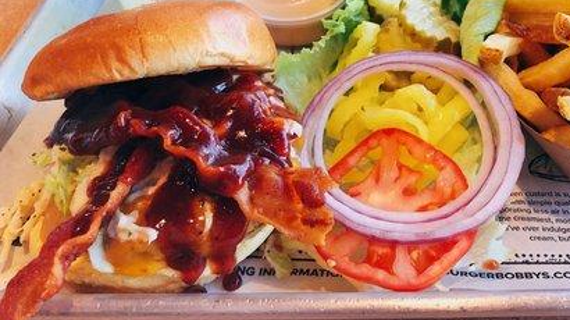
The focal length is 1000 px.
Could a parallel gripper set to 4in close around the tomato slice @ (396, 196)? (yes/no)
Yes

Along its longest axis, how long is the top bun @ (150, 46)? Use inches. Number only.
3.9

Give the depth of the bottom bun @ (156, 278) relative to the camera. Use inches. Number only.
15.5

How far apart are the red onion ring @ (491, 157) and the bottom bun @ (156, 278) in real space, point to point? Use inches. Number only.
5.9

